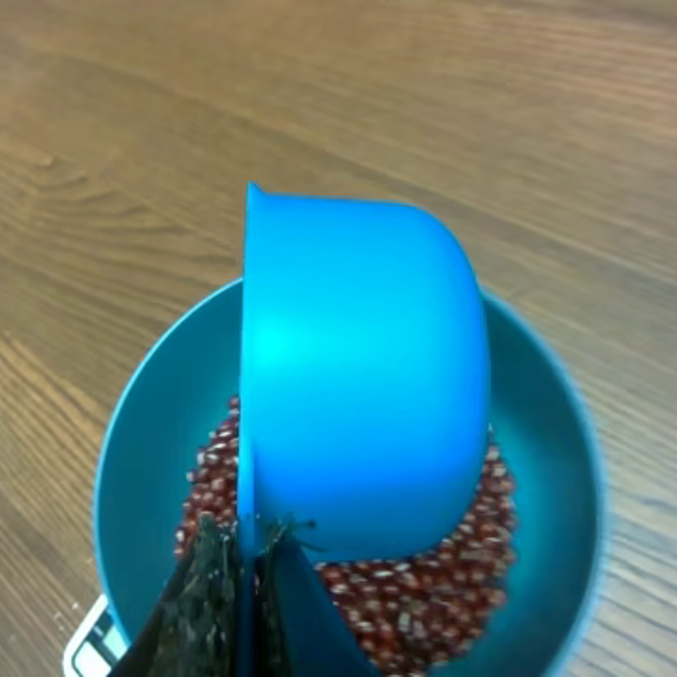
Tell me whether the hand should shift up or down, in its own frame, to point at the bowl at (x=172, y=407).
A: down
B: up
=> A
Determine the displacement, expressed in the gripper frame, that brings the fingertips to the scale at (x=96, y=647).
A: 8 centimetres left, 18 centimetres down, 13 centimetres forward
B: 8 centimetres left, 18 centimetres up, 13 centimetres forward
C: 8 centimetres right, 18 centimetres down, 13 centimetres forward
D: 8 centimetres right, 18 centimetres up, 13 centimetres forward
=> A
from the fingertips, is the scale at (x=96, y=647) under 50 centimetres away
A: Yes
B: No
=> A
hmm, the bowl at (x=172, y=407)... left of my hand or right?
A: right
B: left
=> B
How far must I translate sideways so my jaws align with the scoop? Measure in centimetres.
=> 2 centimetres right
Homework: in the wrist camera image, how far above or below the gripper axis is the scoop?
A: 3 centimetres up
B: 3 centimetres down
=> A
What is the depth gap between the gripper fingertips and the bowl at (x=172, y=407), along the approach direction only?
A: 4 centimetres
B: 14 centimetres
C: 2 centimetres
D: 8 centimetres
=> B
